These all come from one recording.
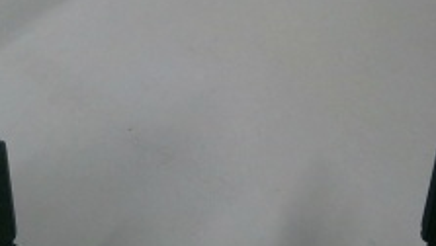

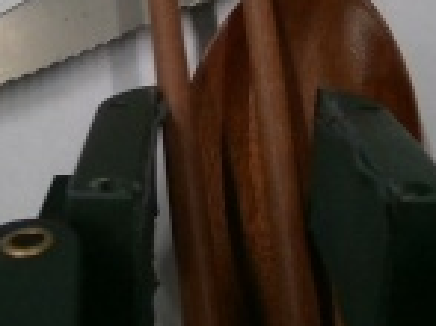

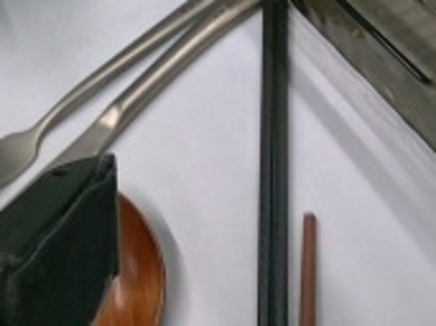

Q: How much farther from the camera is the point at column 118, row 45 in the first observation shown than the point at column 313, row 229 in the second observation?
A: 88 mm
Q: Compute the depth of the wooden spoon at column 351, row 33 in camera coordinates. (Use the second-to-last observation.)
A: 98 mm
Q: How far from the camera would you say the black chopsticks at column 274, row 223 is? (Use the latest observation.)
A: 205 mm
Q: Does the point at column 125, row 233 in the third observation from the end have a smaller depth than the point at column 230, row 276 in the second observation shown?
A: No
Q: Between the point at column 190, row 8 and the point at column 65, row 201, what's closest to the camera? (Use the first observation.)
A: The point at column 65, row 201
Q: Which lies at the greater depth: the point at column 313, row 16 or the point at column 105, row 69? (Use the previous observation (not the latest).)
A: The point at column 105, row 69
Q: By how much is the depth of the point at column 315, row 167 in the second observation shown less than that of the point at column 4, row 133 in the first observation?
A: 50 mm
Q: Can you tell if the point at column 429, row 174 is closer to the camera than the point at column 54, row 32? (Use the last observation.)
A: Yes
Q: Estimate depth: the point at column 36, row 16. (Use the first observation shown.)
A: 178 mm
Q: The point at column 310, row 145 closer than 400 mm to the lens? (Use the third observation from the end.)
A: Yes
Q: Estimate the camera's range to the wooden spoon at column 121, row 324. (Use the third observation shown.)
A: 181 mm
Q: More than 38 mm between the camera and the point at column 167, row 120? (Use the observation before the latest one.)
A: Yes
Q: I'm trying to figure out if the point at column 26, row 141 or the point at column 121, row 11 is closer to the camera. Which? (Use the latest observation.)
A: The point at column 26, row 141
